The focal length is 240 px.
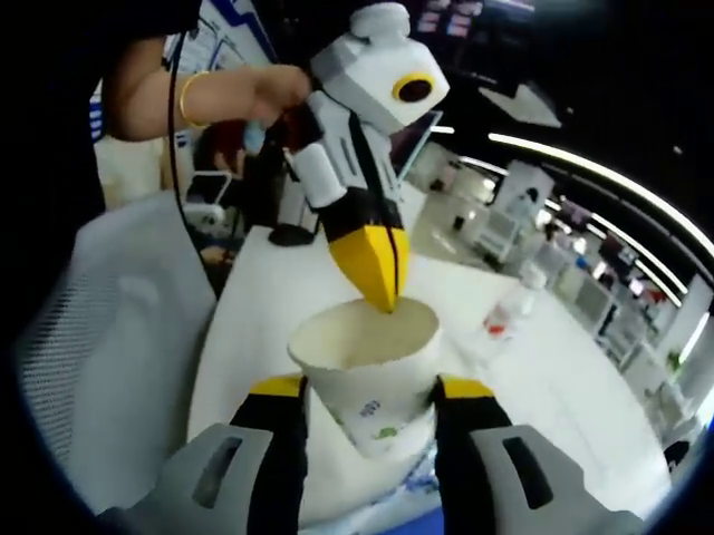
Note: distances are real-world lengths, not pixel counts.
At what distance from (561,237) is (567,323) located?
279.9 centimetres

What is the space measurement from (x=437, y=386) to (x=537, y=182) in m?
5.863

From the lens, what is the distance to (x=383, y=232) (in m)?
0.122

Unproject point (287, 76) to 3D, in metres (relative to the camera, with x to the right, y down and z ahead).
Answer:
(-0.054, -0.131, 0.112)

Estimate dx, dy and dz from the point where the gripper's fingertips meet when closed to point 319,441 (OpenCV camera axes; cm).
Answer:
(-5.7, 10.4, 4.9)

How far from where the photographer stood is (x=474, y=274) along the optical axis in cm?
68.9

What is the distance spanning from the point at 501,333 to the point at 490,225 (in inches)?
112.21

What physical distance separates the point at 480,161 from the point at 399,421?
5712 mm

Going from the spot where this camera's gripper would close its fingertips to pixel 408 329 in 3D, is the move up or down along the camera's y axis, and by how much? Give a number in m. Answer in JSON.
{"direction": "up", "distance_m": 0.026}

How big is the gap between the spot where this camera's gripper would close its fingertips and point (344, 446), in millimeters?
127

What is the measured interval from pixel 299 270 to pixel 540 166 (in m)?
5.805

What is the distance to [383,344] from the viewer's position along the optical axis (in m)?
0.117

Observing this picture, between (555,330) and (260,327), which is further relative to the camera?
(555,330)

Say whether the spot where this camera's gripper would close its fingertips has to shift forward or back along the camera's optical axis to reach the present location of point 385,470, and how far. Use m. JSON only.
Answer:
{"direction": "forward", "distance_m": 0.038}

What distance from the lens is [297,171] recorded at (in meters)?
0.108

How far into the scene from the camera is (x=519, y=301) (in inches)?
10.91

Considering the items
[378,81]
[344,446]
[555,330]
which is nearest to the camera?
[378,81]

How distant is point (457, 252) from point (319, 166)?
3.511 meters

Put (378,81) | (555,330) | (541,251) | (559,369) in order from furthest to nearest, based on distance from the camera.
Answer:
(541,251), (555,330), (559,369), (378,81)

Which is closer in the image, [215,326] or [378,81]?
[378,81]

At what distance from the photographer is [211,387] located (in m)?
0.178

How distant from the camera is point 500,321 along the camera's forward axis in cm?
29.6

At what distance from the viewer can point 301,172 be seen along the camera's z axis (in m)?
0.107

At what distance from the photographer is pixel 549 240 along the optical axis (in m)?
2.267

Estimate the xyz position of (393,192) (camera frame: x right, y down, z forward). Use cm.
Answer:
(1.7, -5.3, 15.0)

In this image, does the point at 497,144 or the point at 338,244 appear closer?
the point at 338,244

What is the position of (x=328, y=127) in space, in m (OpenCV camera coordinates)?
(-0.021, -0.076, 0.107)
